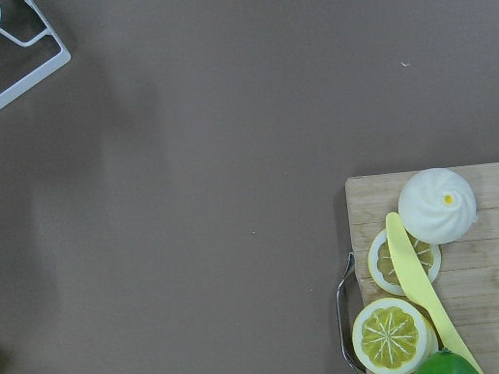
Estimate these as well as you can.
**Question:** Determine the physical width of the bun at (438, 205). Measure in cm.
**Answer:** To grasp the bun at (438, 205), the gripper must open about 5.7 centimeters.

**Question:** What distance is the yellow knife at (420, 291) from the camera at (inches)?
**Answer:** The camera sees the yellow knife at (420, 291) at a depth of 14.0 inches.

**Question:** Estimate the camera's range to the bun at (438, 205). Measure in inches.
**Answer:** The distance between the lens and the bun at (438, 205) is 13.1 inches.

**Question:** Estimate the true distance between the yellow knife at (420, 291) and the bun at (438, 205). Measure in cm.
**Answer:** The segment joining the yellow knife at (420, 291) and the bun at (438, 205) has a length of 7.0 centimeters.

